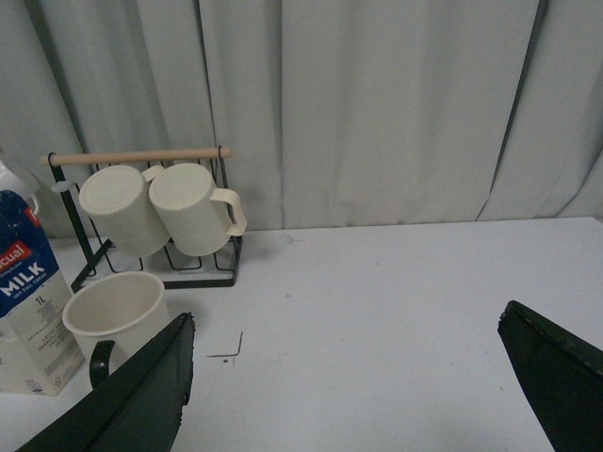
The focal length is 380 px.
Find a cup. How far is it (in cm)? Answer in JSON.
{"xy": [189, 204], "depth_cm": 42.2}
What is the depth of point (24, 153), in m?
0.535
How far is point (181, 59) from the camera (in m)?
0.464
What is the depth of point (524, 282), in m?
0.516
